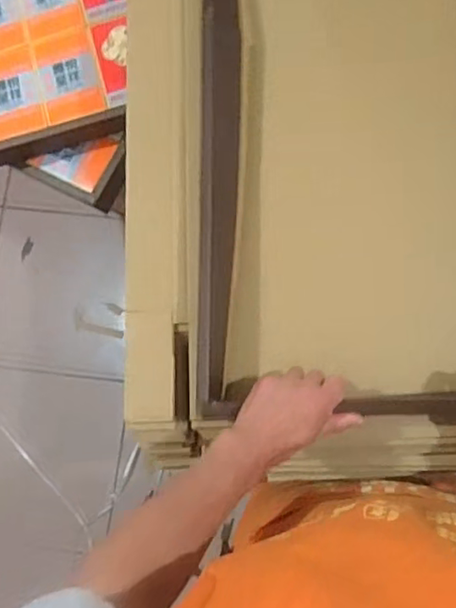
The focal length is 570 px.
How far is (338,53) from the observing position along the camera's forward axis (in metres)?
0.67

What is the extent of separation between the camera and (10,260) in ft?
5.26

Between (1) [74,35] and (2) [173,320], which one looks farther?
(1) [74,35]

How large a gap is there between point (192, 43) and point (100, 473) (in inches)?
47.06

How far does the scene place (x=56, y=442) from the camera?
1572 mm

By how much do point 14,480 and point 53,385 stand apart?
26.1cm

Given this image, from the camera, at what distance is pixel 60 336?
157.4cm

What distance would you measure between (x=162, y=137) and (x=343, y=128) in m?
0.21

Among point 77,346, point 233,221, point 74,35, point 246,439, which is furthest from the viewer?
point 77,346

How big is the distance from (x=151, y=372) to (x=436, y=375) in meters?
0.31

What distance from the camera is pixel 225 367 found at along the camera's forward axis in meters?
0.62

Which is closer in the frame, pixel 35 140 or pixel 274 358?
pixel 274 358

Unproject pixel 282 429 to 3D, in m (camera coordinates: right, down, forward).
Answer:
(0.051, 0.112, 0.507)

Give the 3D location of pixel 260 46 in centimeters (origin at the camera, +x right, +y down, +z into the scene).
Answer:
(4.3, -30.0, 67.0)

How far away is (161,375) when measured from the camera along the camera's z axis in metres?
0.64

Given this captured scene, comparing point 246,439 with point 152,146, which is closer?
point 246,439

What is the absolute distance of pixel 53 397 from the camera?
1.58 m

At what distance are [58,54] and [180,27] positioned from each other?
1.280 feet

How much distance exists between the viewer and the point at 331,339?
0.63m

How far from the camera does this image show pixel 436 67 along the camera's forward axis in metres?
0.63

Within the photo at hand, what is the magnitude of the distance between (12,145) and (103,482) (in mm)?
930

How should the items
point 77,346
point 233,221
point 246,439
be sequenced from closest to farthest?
point 246,439 → point 233,221 → point 77,346

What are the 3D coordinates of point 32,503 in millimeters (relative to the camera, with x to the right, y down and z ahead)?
(-489, 514, 1542)
